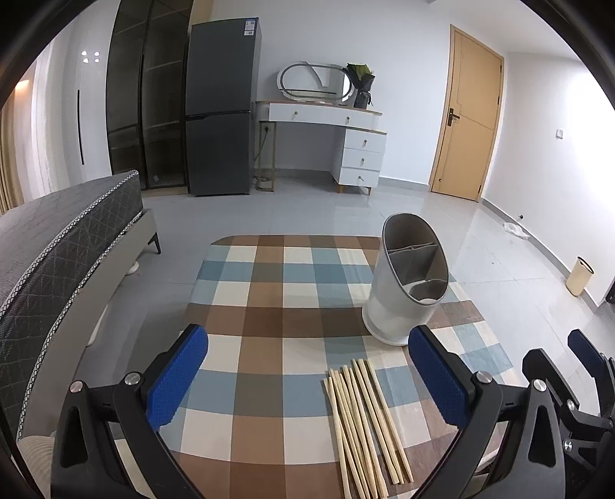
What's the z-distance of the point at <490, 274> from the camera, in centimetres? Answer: 112.0 centimetres.
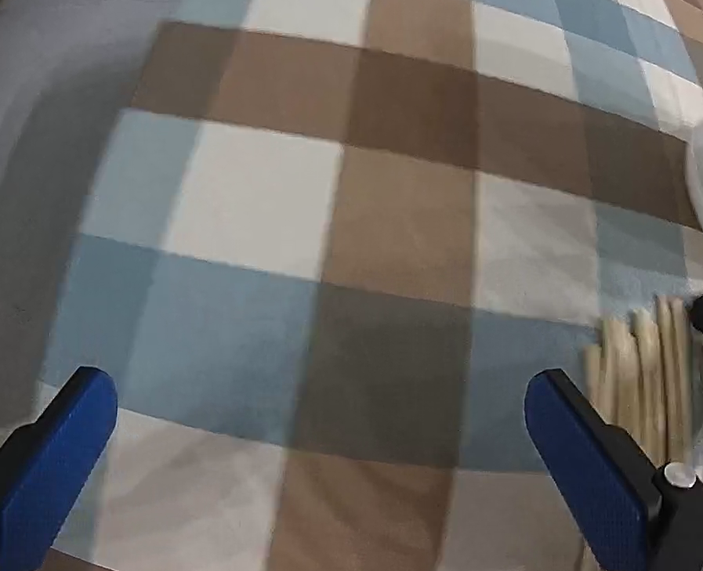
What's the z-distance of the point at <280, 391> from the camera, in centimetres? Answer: 16.7 centimetres.
